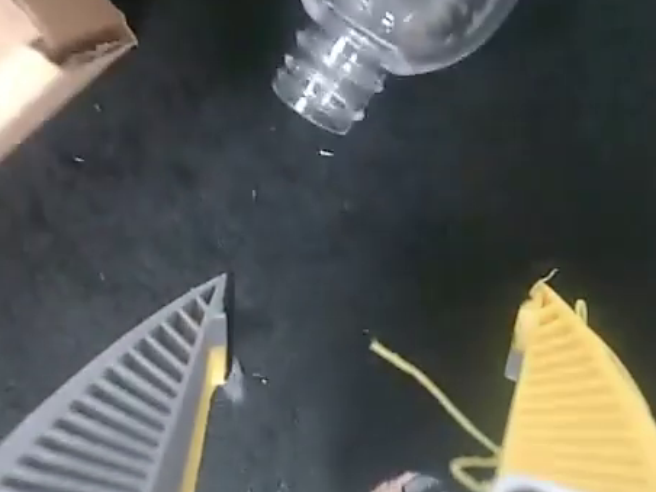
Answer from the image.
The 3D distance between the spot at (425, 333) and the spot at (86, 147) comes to 10 centimetres.
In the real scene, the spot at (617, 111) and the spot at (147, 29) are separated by 11 centimetres, point to point.
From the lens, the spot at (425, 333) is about 18 centimetres away.
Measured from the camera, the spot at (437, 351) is 18 centimetres away.
